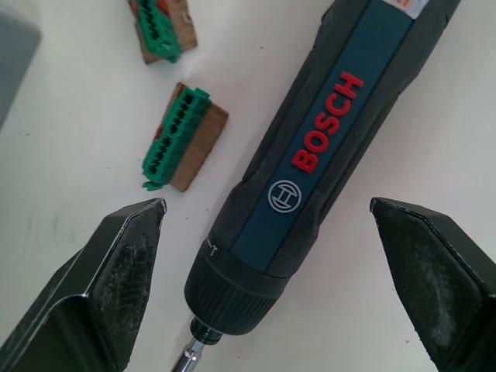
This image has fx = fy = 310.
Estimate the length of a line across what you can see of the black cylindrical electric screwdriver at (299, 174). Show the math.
Real size: about 3.4 cm
Opposite edges: (258, 149), (336, 197)
Apparent size = sqrt((336 - 258)^2 + (197 - 149)^2) = 92 px
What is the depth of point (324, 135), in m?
0.105
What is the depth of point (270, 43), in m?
0.132
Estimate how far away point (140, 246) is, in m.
0.079
